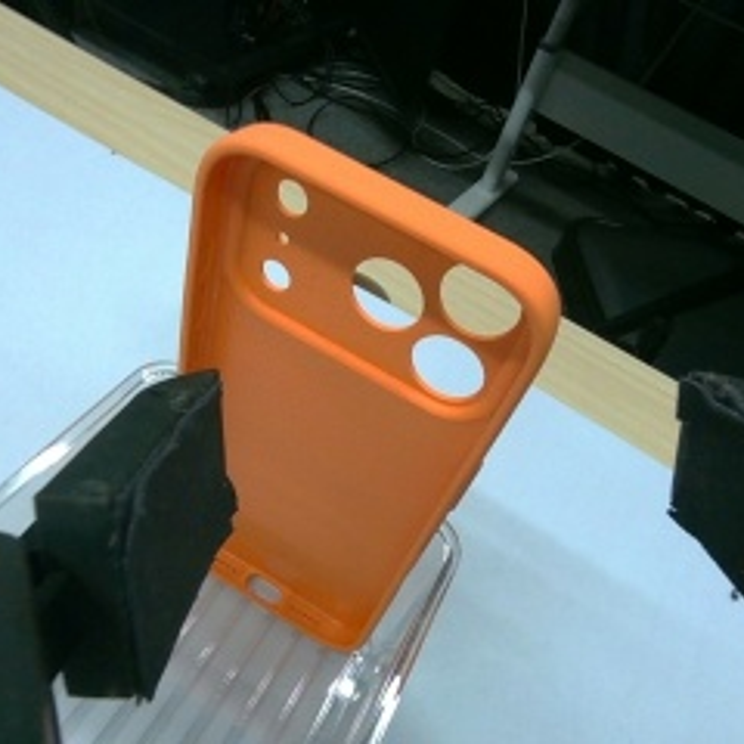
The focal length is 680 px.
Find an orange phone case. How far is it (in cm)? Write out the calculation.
Location: (373, 392)
Endpoints: (183, 314), (471, 472)
Size in the image = sqrt((471 - 183)**2 + (472 - 314)**2) = 328 px
Physical size ~ 7.4 cm
Depth = focal length * physical size / size in the image = 680 * 7.4 / 328 = 15.3 cm
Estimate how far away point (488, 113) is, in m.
1.910
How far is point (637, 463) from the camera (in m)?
0.316
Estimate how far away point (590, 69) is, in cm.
143.6
